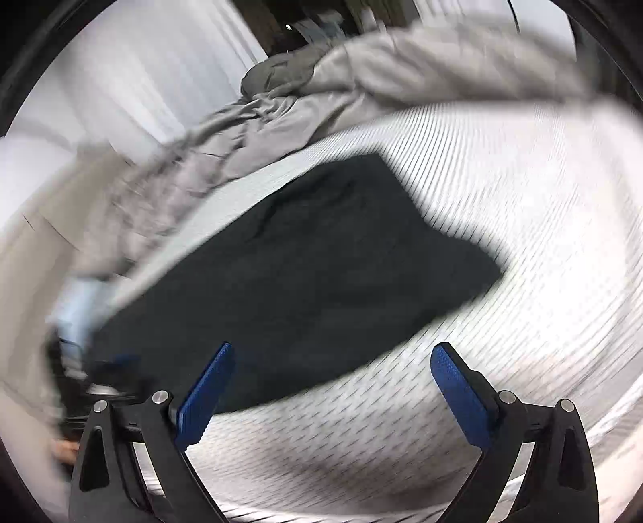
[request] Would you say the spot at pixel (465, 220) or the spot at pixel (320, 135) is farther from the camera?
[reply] spot at pixel (320, 135)
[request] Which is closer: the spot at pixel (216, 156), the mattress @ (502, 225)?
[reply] mattress @ (502, 225)
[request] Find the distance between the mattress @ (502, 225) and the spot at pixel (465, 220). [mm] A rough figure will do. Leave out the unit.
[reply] 34
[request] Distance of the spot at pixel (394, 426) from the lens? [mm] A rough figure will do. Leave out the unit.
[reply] 126
